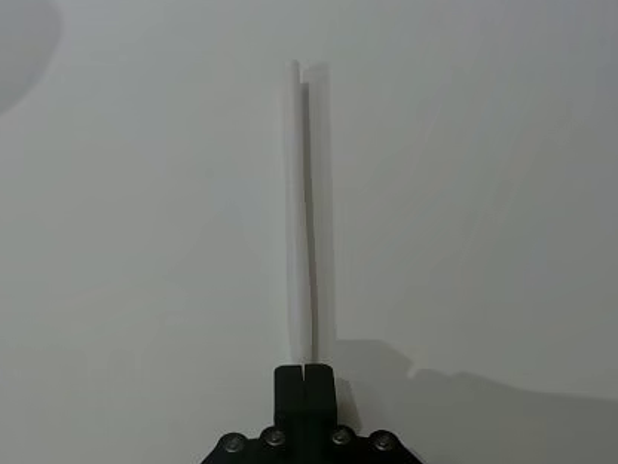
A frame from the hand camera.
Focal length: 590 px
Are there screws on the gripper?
Yes, screws are visible on the gripper.
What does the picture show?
A black gripper holds a thin white stick-like object, possibly a straw, over a plain pale surface.
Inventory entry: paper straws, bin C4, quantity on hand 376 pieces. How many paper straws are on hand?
376 pieces
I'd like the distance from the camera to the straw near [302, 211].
about 20.3 cm
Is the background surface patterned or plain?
It is plain, with only some soft shadows on it.
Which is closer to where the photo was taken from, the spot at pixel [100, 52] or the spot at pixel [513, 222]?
the spot at pixel [513, 222]
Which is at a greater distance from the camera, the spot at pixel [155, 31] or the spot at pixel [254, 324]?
the spot at pixel [155, 31]
